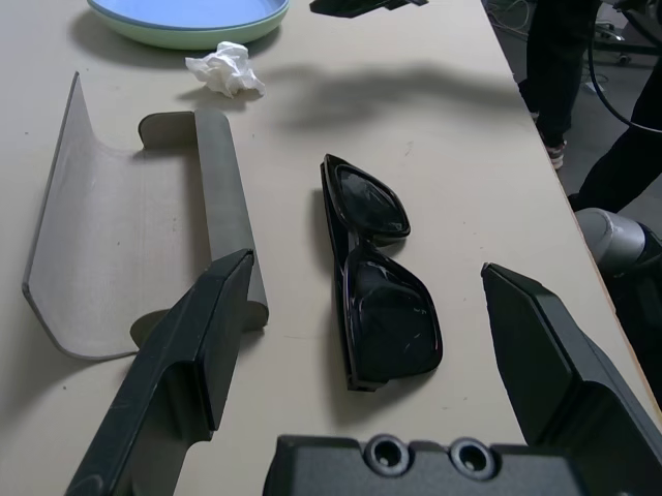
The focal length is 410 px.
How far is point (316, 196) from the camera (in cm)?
26.0
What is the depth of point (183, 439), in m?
0.09
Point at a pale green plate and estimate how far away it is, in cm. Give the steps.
Pixel: (155, 34)
Edges: (107, 25), (278, 25)
Span in pixels = 278 - 107 = 171 px
Actual span ~ 15.3 cm
Distance = focal length * actual span / span in pixels = 410 * 15.3 / 171 = 36.7 cm
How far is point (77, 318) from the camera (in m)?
0.18
